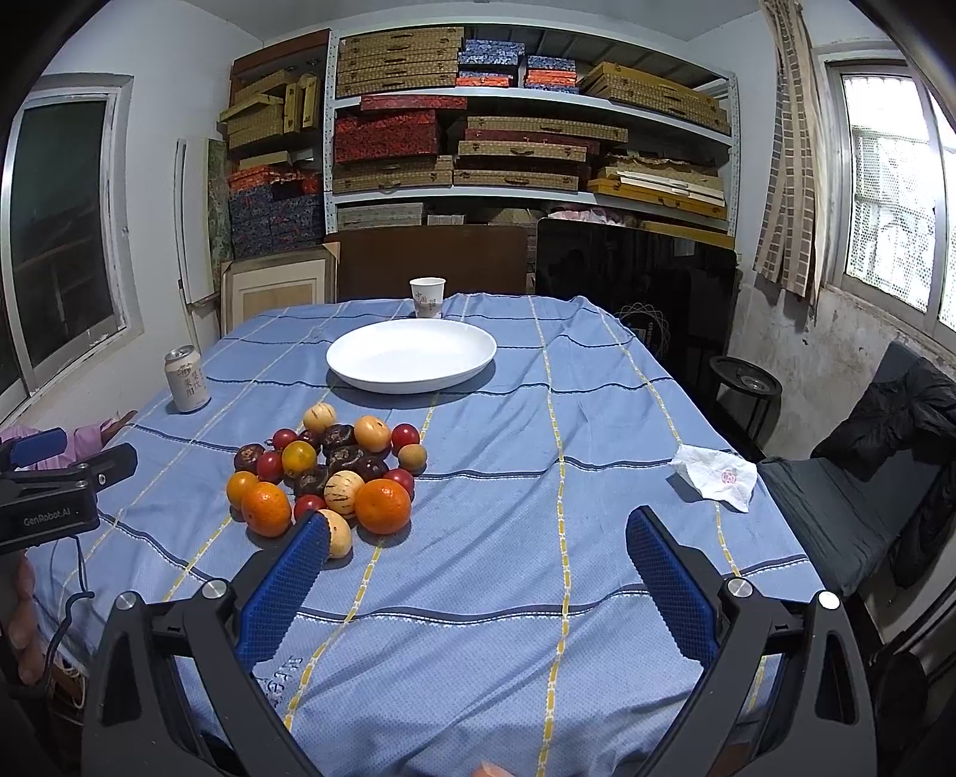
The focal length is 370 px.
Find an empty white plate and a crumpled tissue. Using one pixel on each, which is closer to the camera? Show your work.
Empty white plate: at (411, 354), depth ≈ 58.8 cm
Crumpled tissue: at (717, 477), depth ≈ 30.4 cm
Depths: 30.4 < 58.8
Answer: crumpled tissue
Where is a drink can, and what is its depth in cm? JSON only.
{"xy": [187, 378], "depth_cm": 40.9}
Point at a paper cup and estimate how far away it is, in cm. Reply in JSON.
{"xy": [428, 296], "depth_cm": 71.4}
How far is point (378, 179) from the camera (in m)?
1.304
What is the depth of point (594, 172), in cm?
139.6
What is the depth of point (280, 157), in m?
1.326
